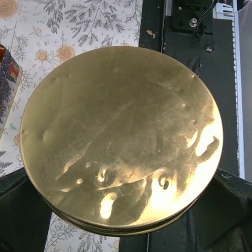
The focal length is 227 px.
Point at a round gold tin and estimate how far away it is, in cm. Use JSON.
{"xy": [120, 136], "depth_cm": 8.8}
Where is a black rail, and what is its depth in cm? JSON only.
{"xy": [175, 32], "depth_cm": 38.2}
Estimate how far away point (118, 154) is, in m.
0.085
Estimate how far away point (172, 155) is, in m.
0.085
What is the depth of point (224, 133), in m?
0.335
